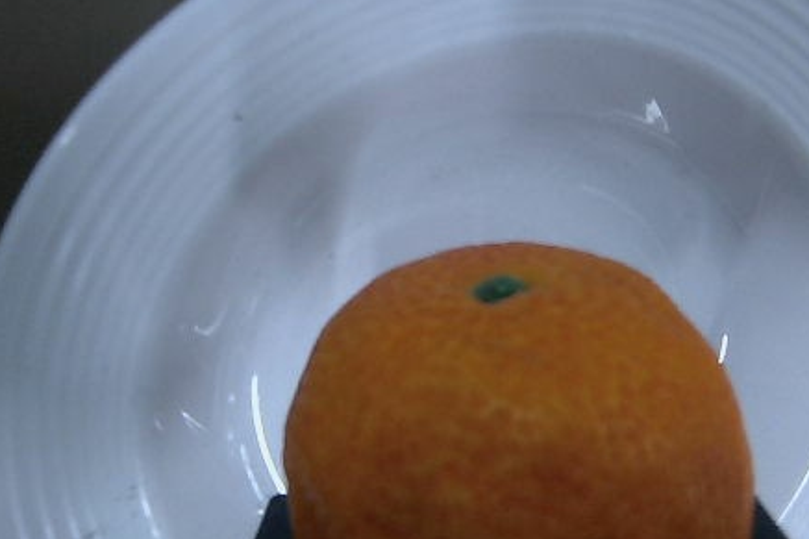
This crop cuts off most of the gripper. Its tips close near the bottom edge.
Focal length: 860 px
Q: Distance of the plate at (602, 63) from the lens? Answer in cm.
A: 16.9 cm
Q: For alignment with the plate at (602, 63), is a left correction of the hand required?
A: no
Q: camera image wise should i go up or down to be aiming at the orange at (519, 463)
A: up
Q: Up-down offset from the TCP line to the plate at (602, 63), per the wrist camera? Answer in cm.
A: 8.8 cm up
